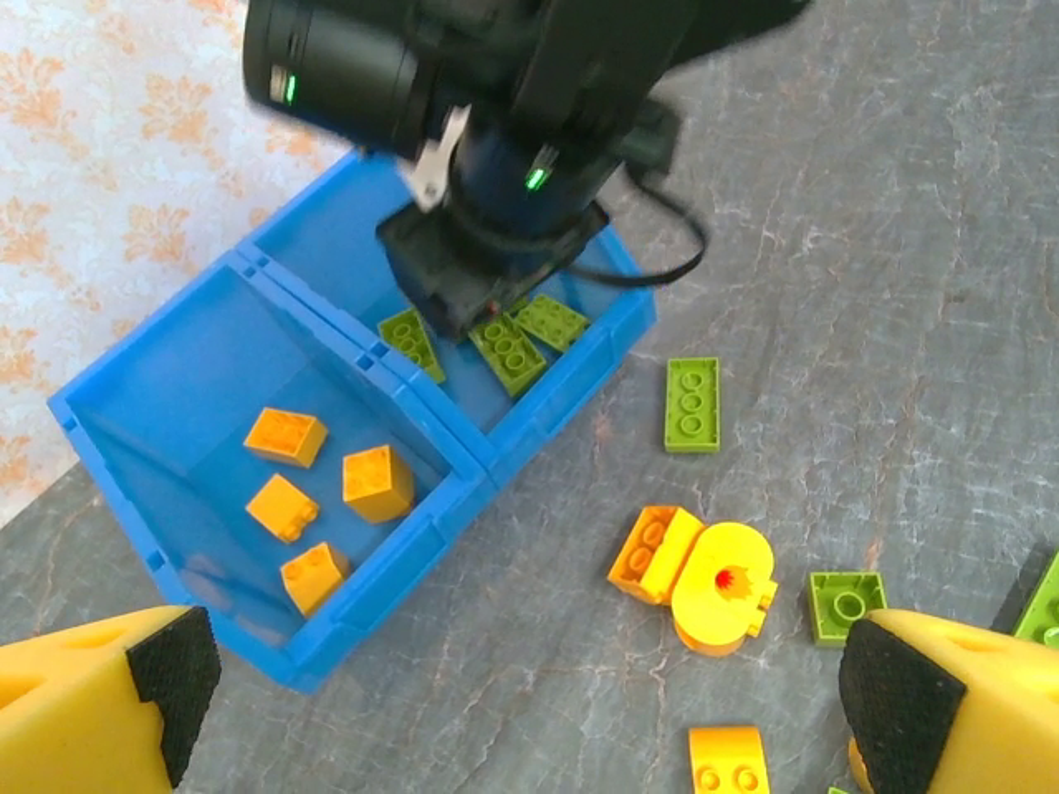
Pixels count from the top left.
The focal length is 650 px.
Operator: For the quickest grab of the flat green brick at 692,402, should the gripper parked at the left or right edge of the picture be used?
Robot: right
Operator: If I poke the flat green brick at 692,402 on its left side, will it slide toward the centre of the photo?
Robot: no
